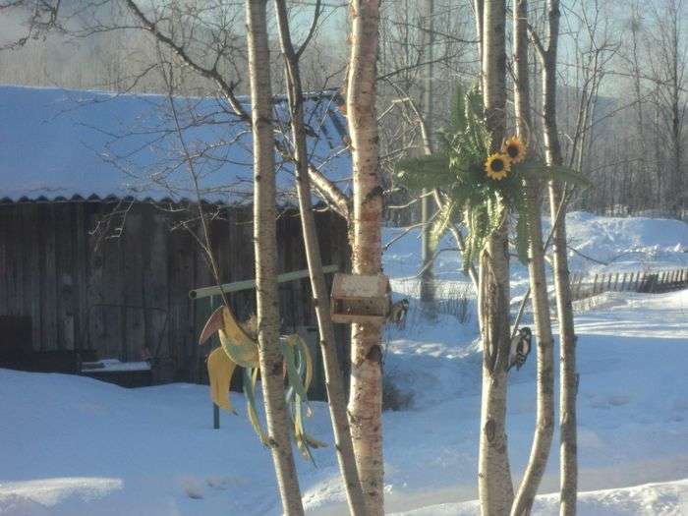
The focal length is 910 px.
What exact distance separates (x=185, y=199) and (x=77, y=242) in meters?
1.68

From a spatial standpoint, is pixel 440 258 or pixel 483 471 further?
pixel 440 258

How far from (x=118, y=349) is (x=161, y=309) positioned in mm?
651

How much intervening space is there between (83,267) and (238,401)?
230 cm

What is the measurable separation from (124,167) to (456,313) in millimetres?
10936

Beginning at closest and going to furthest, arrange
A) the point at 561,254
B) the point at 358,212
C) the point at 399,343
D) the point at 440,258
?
the point at 358,212, the point at 561,254, the point at 399,343, the point at 440,258

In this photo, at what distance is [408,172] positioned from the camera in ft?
10.9

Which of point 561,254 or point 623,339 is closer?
point 561,254

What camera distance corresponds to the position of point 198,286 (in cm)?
1024

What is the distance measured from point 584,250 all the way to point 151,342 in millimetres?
24322

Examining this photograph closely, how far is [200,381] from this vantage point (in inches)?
406

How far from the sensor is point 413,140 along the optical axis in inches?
216

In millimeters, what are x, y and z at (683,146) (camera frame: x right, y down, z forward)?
(16319, -5337, 43781)

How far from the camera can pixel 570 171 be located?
3.25 metres

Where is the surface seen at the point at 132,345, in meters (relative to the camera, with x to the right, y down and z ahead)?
(-2.36, 0.98, 10.16)

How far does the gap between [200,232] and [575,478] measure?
7.28 metres

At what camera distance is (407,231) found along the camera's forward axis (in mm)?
4699

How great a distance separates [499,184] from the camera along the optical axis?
3234mm

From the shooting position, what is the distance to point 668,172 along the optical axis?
43.5 meters

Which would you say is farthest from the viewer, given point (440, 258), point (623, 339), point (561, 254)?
point (440, 258)

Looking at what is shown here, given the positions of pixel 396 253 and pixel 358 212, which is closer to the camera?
pixel 358 212

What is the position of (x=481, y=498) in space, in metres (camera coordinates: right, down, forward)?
(0.52, 0.92, 3.47)

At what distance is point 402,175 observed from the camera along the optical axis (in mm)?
3326
